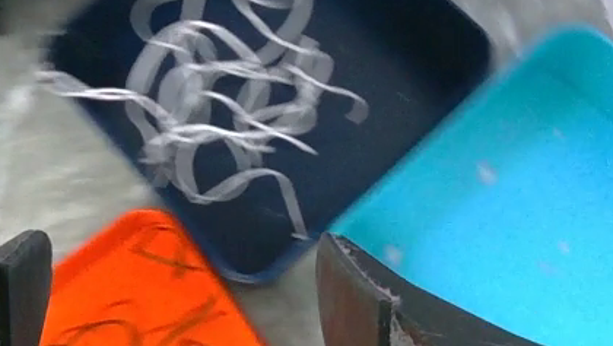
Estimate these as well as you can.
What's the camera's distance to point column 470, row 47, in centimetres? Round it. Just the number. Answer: 36
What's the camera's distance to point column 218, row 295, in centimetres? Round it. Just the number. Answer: 36
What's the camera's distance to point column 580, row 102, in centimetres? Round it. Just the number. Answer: 39
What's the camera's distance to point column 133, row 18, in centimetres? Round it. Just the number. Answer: 38
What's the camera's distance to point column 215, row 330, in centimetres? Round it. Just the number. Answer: 35
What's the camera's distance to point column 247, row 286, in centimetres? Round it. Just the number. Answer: 36
